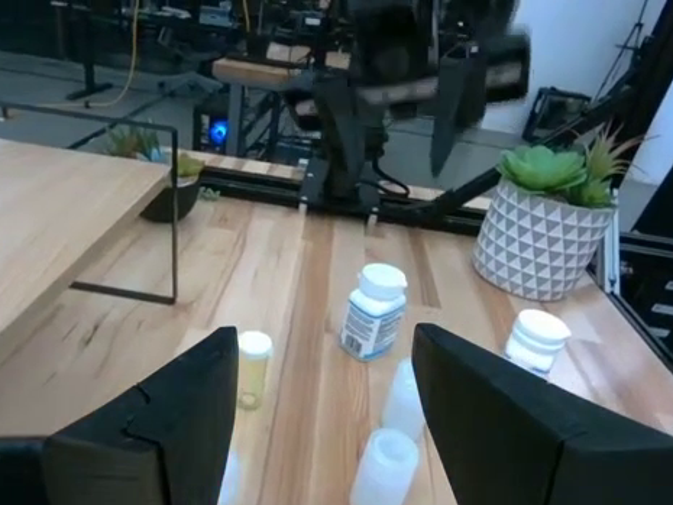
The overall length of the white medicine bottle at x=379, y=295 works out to 9.1cm.
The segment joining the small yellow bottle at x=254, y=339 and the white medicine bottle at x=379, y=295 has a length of 12.5cm.
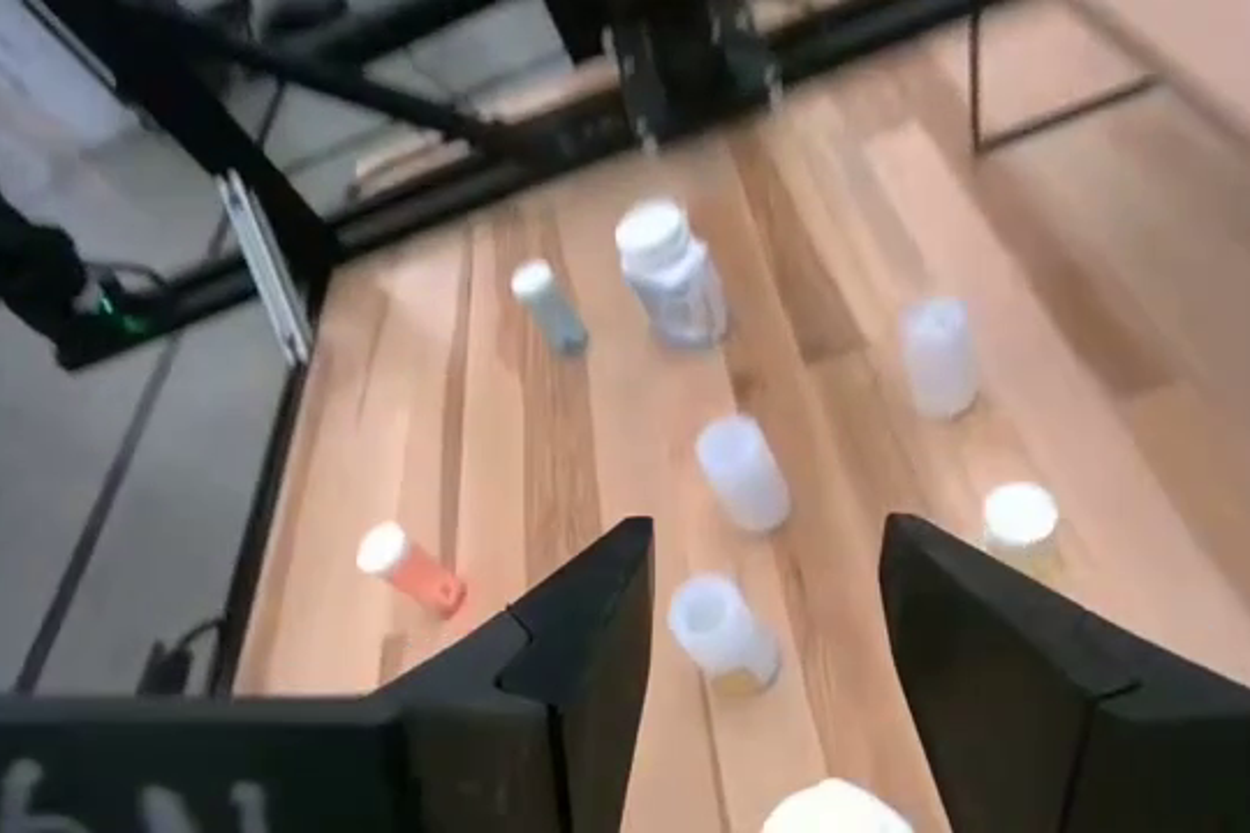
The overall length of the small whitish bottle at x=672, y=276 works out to 9.4cm.
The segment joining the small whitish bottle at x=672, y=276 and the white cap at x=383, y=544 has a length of 20.8cm.
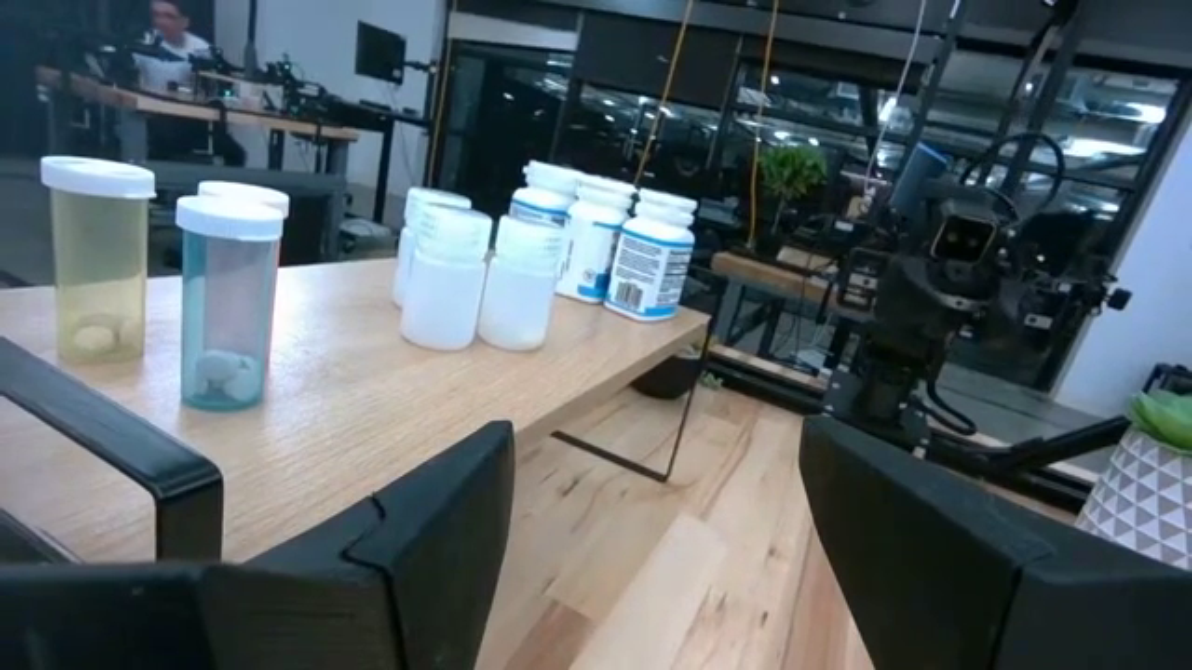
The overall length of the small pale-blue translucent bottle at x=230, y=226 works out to 6.4cm.
